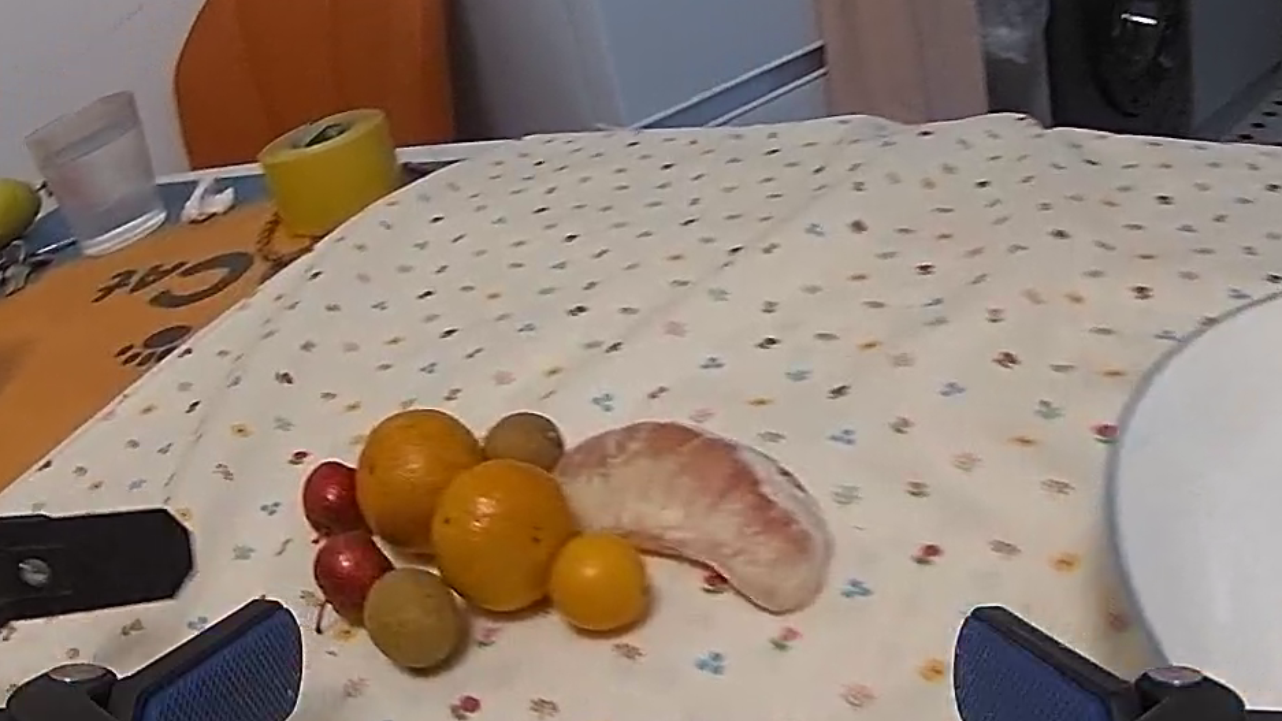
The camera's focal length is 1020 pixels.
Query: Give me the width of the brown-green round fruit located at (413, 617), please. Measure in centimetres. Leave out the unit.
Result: 2.9
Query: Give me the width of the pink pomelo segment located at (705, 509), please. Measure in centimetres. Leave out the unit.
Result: 3.7
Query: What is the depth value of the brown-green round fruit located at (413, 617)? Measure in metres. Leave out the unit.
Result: 0.252
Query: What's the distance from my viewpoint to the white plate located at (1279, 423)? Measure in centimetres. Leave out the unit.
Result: 23.5
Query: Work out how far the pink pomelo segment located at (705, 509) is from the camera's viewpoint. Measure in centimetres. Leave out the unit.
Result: 27.0
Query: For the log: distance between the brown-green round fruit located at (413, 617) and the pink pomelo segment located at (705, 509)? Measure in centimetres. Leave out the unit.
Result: 8.2
